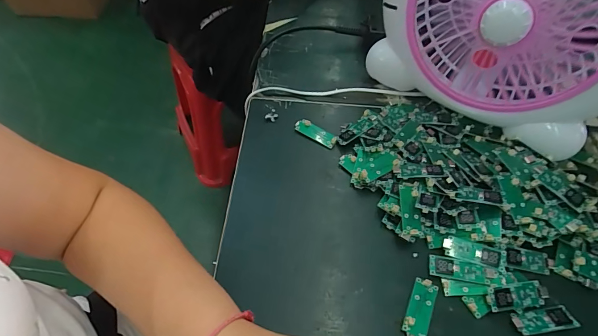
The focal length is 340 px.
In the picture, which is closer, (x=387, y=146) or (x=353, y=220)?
(x=353, y=220)

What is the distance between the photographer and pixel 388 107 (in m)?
0.404

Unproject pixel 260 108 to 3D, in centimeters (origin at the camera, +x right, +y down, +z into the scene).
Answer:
(-4.7, -7.3, 41.4)

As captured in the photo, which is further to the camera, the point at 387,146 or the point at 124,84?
the point at 124,84

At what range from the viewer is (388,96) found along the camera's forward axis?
42.3 cm

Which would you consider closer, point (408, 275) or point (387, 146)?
point (408, 275)

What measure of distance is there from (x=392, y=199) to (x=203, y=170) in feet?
3.225

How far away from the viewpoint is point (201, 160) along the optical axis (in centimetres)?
118.4

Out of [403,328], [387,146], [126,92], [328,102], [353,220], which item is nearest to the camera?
[403,328]

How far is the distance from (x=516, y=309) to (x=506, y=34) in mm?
228

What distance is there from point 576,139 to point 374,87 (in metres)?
0.216

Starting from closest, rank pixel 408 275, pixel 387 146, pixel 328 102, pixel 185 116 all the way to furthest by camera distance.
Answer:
1. pixel 408 275
2. pixel 387 146
3. pixel 328 102
4. pixel 185 116

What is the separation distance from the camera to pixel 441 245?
308 mm

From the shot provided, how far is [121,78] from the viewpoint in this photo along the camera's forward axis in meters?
1.716

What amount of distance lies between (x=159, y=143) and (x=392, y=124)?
1246 millimetres

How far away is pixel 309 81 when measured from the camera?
43.6 cm

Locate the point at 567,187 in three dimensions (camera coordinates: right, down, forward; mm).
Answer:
(243, 18, 310)

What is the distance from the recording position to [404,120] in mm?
391

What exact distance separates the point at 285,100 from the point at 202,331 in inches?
11.36

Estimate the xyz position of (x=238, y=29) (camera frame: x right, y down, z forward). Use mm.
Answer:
(-129, -299, 736)

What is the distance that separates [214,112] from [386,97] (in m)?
0.713

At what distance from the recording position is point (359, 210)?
1.108ft

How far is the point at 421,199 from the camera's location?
0.313 m
